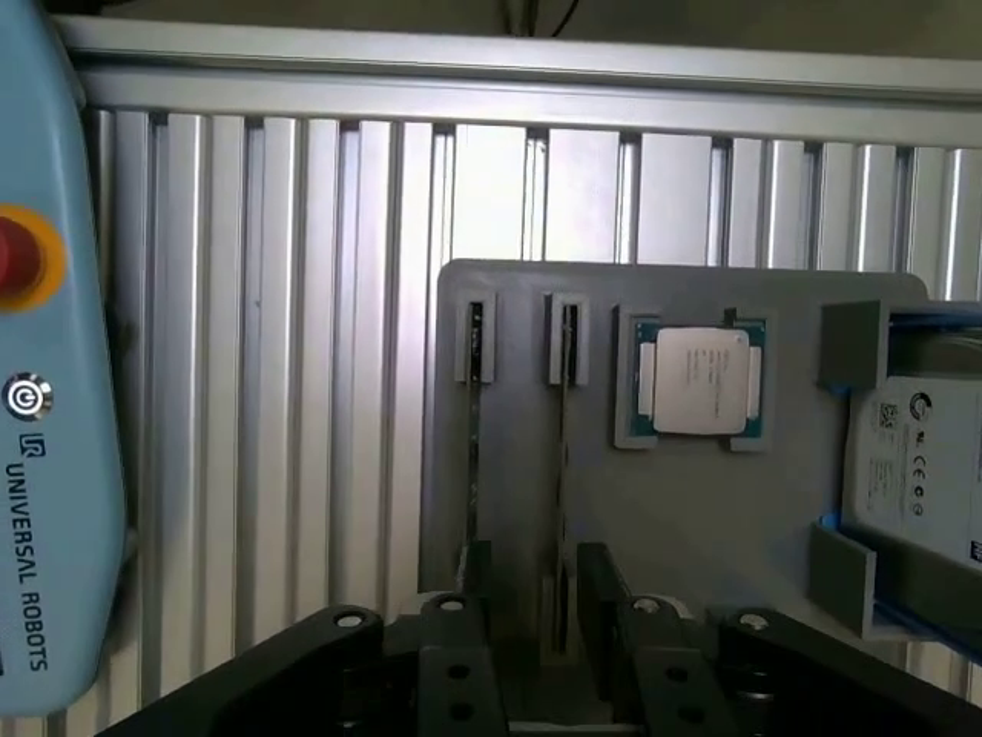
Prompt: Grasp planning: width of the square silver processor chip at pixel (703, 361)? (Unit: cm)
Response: It's about 3.8 cm across.

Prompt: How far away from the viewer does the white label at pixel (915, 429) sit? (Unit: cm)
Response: Approximately 21.1 cm.

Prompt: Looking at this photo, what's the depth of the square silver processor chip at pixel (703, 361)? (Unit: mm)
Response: Roughly 239 mm from the viewpoint.

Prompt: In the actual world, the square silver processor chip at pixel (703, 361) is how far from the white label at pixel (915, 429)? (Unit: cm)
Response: Around 7.5 cm.

